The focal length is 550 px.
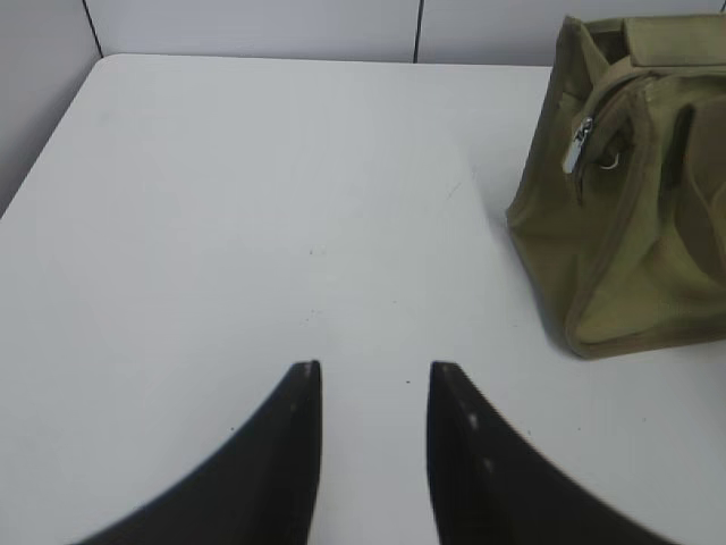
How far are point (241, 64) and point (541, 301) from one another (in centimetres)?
43.6

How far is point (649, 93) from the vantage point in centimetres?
29.6

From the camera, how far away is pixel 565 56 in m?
0.350

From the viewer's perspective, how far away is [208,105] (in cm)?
58.1

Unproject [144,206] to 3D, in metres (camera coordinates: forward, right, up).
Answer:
(0.471, -0.187, 0.043)

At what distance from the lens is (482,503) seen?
7.2 cm

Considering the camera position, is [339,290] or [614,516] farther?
[339,290]

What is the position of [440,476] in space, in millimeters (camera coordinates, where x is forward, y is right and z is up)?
(103, 14, -40)

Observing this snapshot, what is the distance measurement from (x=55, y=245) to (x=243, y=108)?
0.236 metres

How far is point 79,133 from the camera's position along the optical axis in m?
0.533

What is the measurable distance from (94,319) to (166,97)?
0.288m

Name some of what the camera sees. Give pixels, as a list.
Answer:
- bag (630, 193)

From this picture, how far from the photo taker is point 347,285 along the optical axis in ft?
1.389

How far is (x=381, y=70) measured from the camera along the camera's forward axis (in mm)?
655

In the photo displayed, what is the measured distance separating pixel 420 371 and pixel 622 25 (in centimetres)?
24.4

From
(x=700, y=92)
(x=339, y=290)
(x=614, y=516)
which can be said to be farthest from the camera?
(x=339, y=290)

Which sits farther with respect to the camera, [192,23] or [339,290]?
[192,23]

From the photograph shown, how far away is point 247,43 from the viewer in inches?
25.56
